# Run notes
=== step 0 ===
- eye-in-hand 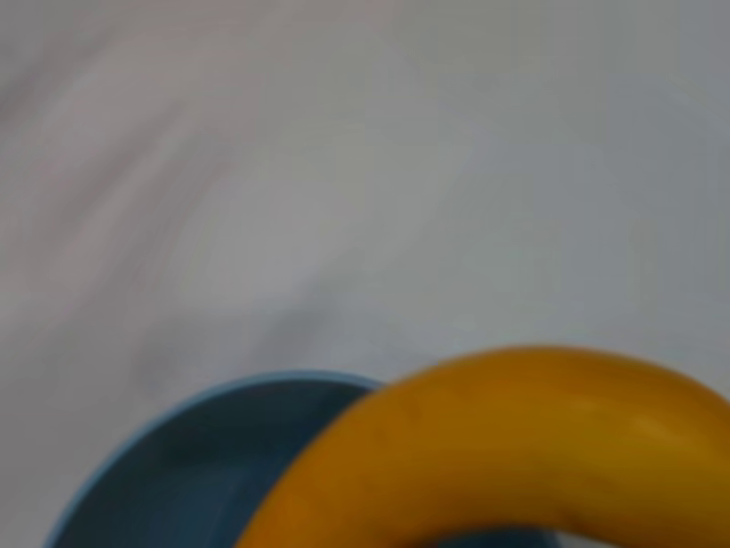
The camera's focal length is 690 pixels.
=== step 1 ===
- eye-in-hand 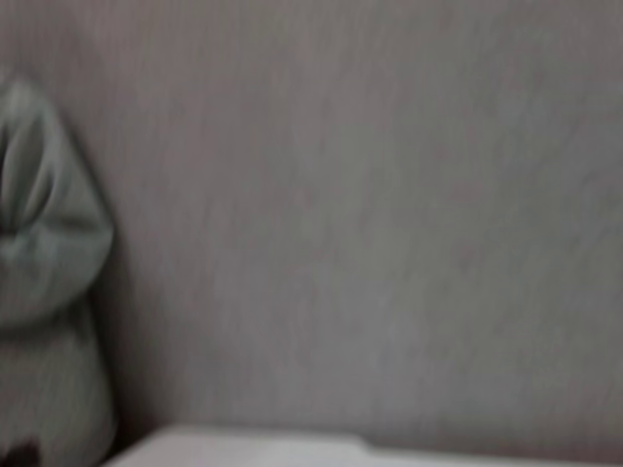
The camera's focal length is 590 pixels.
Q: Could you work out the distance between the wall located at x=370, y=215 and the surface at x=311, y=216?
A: Roughly 7.0 cm
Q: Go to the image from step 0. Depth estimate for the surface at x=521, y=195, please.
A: Roughly 28.9 cm
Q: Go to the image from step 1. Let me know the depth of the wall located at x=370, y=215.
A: Roughly 60.3 cm
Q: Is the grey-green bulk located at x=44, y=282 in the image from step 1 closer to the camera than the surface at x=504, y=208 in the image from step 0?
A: Nope
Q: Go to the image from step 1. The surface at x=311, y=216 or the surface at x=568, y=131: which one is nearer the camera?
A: The surface at x=568, y=131
